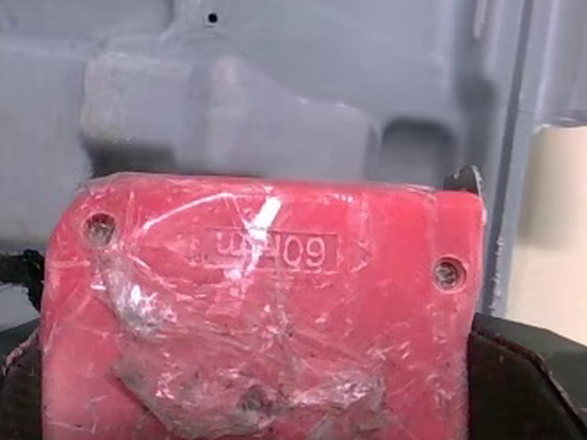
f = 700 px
Quick one: depth of the spot at column 476, row 203 in cm? Return JSON.
=> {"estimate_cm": 9.5}
farther from camera: the spot at column 508, row 249 or the spot at column 321, row 199? Return JSON.
=> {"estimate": "spot at column 508, row 249"}
What's the 3D distance the spot at column 107, row 151 to the spot at column 357, row 148 in cm? Return JSON.
=> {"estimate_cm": 4.2}
Estimate how far from the lens the spot at column 357, row 378 is. Give it in cm. Return JSON.
=> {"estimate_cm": 8.6}
